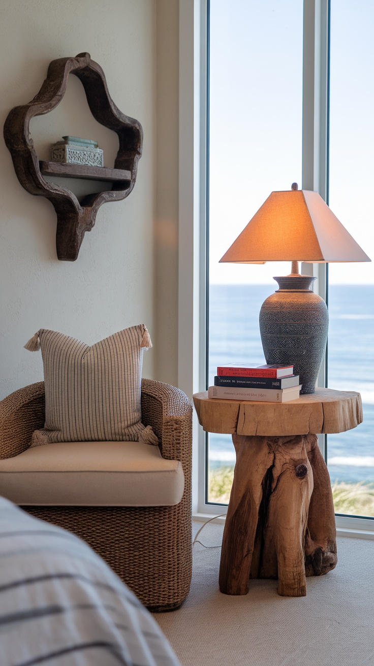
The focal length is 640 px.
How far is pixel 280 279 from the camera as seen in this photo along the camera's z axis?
7.71ft

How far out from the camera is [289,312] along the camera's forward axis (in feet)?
7.38

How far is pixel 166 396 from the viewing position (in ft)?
7.44

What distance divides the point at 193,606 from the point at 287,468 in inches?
21.6

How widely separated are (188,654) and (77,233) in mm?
1577

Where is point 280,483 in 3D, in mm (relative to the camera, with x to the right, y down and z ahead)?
(321, 515, 2199)

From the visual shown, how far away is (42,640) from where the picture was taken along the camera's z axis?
0.73m

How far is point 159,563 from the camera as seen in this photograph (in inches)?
80.1

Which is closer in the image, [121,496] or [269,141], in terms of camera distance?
[121,496]

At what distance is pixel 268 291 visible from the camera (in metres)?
3.02

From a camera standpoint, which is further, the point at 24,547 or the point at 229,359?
the point at 229,359

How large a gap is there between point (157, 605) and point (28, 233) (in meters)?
1.42

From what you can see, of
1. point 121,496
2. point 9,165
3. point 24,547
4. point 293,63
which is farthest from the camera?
point 293,63

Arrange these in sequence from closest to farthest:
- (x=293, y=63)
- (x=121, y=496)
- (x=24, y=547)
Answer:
(x=24, y=547)
(x=121, y=496)
(x=293, y=63)

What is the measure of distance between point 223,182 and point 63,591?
2.53 m

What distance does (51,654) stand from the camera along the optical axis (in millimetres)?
735

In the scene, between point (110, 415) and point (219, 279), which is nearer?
point (110, 415)

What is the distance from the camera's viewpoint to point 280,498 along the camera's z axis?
7.22ft

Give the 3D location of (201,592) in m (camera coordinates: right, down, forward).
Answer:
(0.05, 0.90, 2.23)

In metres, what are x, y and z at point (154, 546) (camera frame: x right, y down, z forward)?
(-0.10, 0.67, 2.02)

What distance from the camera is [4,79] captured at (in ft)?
7.73

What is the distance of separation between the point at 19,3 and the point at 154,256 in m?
1.23

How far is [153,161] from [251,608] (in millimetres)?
2060
